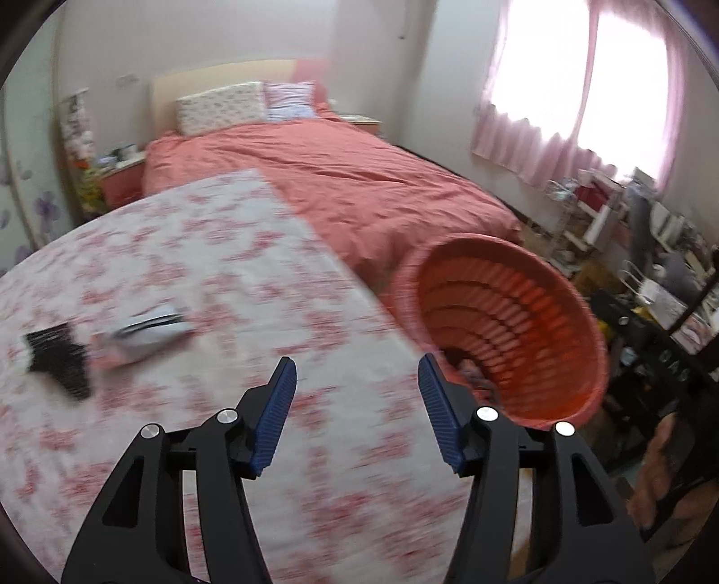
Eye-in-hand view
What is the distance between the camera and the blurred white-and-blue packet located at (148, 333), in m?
I'd say 0.161 meters.
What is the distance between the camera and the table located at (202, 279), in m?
I'd say 0.230 meters.
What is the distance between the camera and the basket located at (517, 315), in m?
I'd say 0.387 meters.
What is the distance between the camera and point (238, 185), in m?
I'd say 0.372 meters.
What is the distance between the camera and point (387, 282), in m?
I'd say 0.779 meters.
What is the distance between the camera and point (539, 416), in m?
I'd say 0.274 meters.
